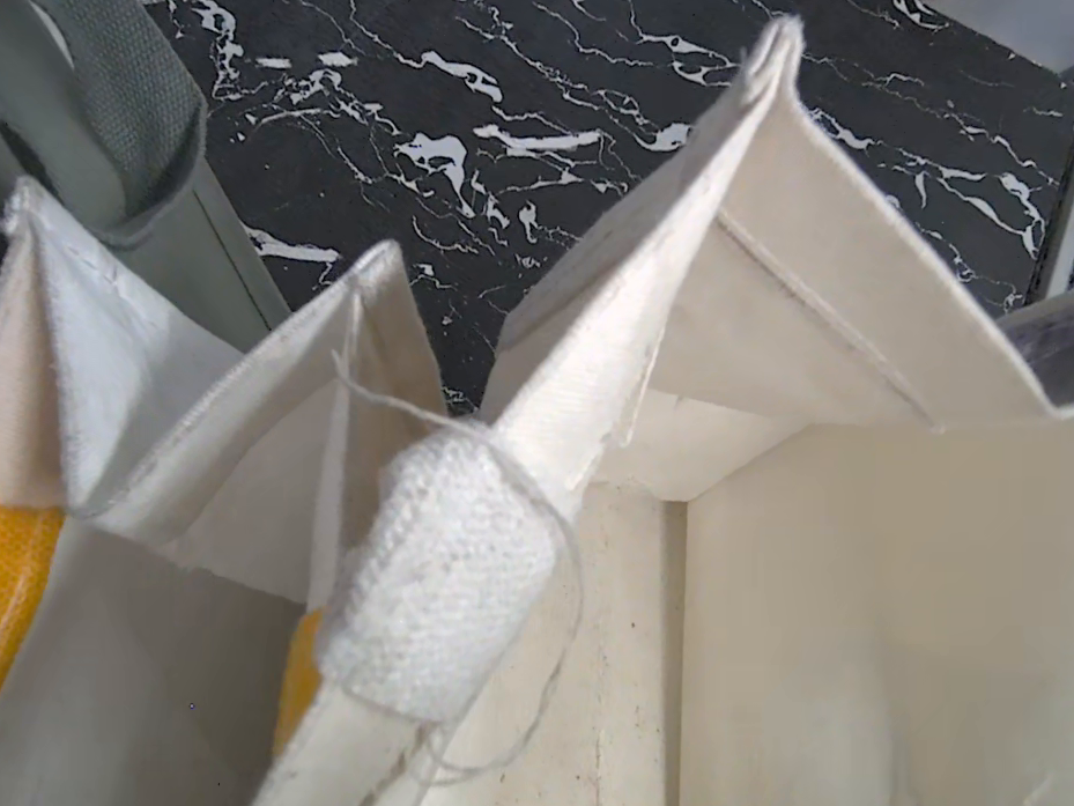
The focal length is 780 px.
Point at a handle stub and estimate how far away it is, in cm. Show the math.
Position in the image: (443, 593)
Endpoints: (386, 709), (501, 451)
Apparent size = √((501 - 386)² + (709 - 451)²) = 282 px
Physical size ≈ 3.7 cm
Depth = focal length × physical size / apparent size = 780 × 3.7 / 282 = 10.2 cm
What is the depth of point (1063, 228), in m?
0.489
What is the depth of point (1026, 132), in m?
0.498
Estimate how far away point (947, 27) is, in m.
0.507
